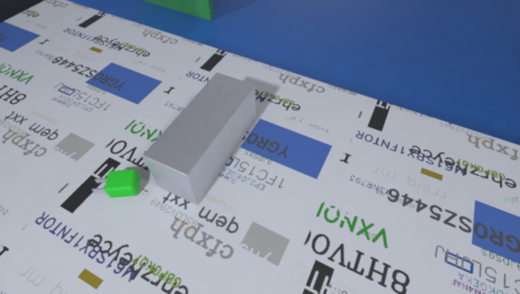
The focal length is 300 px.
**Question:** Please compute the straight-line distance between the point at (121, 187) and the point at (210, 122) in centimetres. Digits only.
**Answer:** 11.9

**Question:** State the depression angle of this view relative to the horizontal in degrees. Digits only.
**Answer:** 52

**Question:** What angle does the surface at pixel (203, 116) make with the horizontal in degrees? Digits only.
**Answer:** 0

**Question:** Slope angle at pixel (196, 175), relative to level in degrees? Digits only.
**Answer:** 90

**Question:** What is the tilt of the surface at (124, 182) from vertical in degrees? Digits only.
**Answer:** 90

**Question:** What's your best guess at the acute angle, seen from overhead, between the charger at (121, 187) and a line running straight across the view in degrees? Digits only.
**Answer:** 6

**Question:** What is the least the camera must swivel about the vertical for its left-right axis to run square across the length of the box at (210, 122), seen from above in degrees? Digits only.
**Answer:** 25

